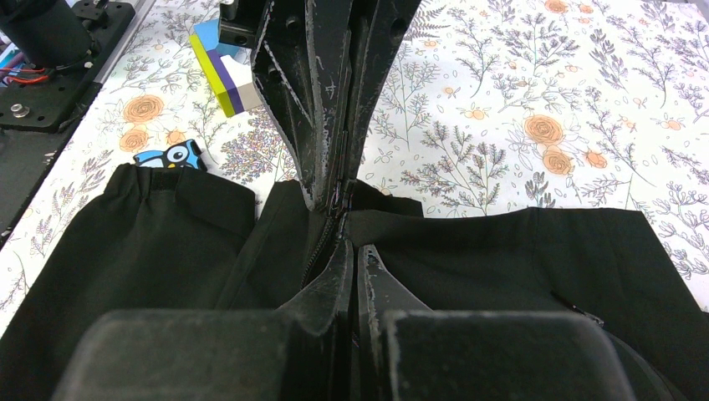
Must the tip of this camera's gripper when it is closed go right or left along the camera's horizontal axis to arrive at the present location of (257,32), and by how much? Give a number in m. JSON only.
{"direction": "left", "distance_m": 0.048}

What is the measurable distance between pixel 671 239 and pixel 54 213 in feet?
1.719

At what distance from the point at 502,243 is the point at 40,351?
1.046ft

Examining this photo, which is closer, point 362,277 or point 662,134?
point 362,277

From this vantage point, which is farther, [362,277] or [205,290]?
[205,290]

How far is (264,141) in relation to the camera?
34.6 centimetres

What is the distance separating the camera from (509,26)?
0.442 metres

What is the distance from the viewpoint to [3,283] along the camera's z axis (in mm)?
274

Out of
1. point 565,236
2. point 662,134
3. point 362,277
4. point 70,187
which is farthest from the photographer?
point 662,134

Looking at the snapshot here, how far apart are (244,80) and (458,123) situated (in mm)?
213

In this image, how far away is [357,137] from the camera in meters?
0.157

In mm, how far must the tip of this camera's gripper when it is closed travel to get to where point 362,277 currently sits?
47

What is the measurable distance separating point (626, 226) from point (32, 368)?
425 mm

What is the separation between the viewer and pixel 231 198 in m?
0.287

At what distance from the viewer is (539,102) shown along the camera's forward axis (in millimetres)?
379

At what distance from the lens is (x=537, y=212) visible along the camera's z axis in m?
0.283

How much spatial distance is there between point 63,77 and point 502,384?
48.7 centimetres

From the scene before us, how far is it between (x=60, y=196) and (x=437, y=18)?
444 millimetres

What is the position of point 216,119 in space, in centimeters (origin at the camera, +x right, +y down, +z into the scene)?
(-14.0, -8.4, 35.9)

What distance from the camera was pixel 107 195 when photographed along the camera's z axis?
0.872ft

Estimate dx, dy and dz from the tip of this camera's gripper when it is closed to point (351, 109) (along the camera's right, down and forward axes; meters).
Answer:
(-0.002, -0.058, 0.004)

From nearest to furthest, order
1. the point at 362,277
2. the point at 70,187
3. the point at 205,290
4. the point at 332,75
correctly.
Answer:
the point at 362,277 → the point at 332,75 → the point at 205,290 → the point at 70,187

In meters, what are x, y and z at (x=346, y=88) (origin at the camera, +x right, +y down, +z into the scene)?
(-0.005, -0.048, 0.150)

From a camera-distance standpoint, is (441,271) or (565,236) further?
(565,236)

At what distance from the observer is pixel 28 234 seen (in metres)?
0.294

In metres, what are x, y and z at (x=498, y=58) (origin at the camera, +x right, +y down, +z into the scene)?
(0.162, -0.169, 0.413)

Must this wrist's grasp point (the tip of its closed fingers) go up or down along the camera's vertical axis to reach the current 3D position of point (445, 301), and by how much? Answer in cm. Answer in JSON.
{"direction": "down", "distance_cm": 4.4}
